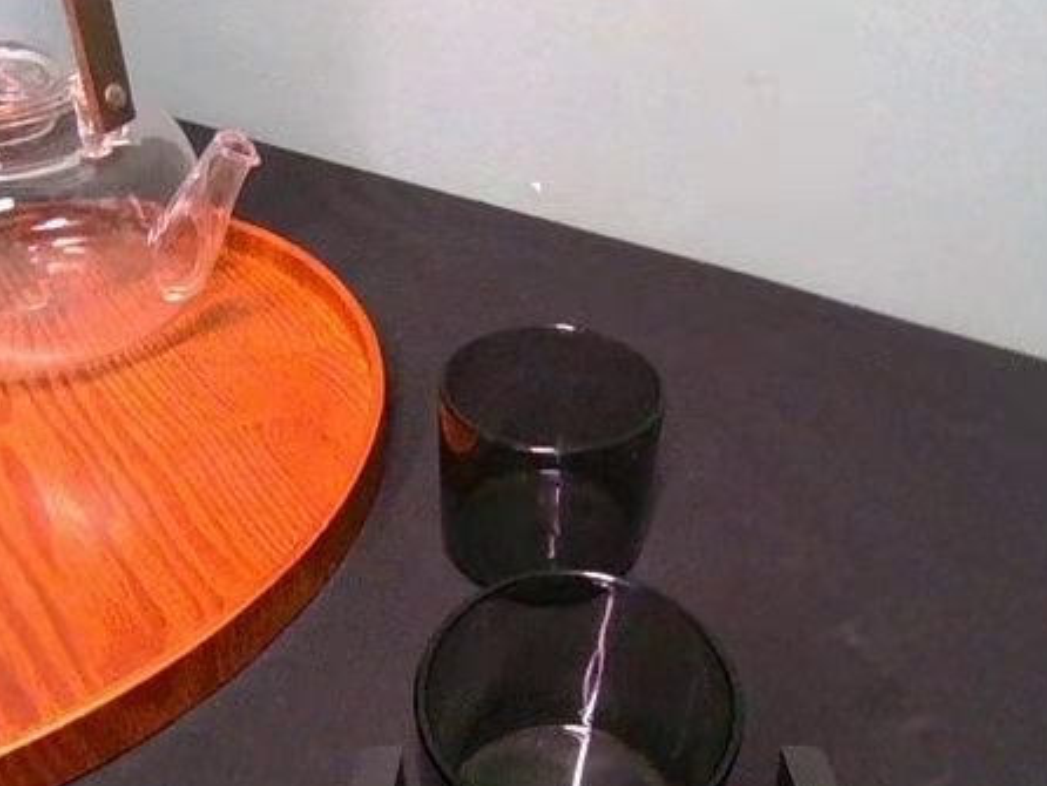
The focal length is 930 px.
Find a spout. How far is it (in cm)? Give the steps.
Location: (186, 238)
Edges: (162, 291), (234, 131)
Apparent size = sqrt((234 - 162)^2 + (291 - 131)^2) = 175 px
Actual size ≈ 6.6 cm
Distance = focal length * actual size / apparent size = 930 * 6.6 / 175 = 35.1 cm
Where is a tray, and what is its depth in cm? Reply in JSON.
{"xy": [45, 564], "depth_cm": 27.3}
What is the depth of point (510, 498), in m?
0.253
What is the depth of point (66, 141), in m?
0.313
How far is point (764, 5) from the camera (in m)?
0.387
